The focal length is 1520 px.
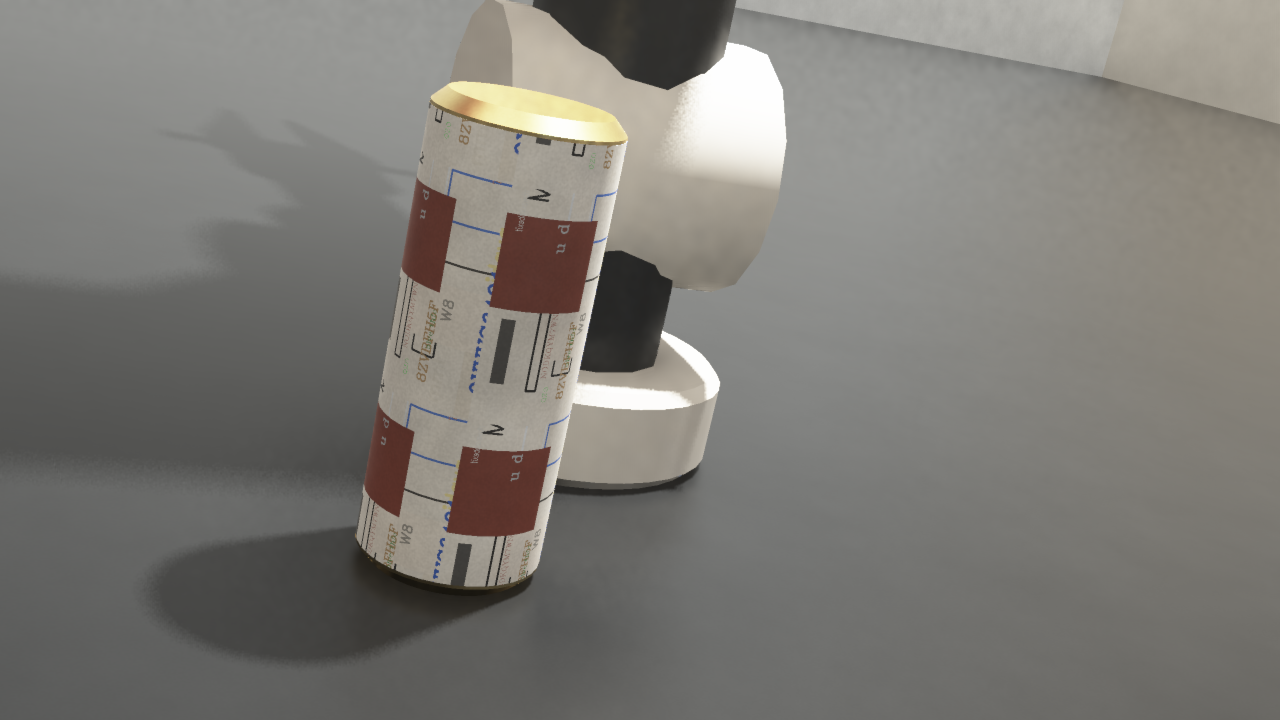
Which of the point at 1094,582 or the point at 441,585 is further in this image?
the point at 1094,582

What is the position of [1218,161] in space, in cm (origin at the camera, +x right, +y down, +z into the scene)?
(96.0, -32.9, 251.4)

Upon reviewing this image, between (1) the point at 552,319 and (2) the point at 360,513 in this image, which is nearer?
(1) the point at 552,319

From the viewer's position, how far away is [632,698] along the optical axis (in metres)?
0.383

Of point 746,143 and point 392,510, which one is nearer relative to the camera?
point 392,510

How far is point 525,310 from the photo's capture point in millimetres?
391

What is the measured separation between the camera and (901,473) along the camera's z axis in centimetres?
60.0

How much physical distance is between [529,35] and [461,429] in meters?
0.151

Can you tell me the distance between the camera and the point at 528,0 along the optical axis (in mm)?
2698

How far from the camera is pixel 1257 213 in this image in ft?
6.057

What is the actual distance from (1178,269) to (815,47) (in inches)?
78.04

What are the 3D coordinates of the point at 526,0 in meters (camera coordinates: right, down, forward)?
(-0.201, -0.637, 2.687)

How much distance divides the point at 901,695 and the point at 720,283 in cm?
17.5

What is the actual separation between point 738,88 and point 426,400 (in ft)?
0.574

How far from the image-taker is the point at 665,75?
496mm

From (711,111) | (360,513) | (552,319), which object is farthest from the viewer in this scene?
(711,111)

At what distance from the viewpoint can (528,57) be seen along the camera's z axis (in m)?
0.481

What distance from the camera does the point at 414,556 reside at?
1.344 ft

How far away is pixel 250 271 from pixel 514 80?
24.8 centimetres

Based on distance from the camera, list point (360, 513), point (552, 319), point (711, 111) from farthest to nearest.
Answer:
1. point (711, 111)
2. point (360, 513)
3. point (552, 319)

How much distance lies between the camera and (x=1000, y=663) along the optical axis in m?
0.450

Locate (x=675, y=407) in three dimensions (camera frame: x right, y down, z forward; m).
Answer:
(0.012, 0.016, 0.516)

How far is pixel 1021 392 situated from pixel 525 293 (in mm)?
437
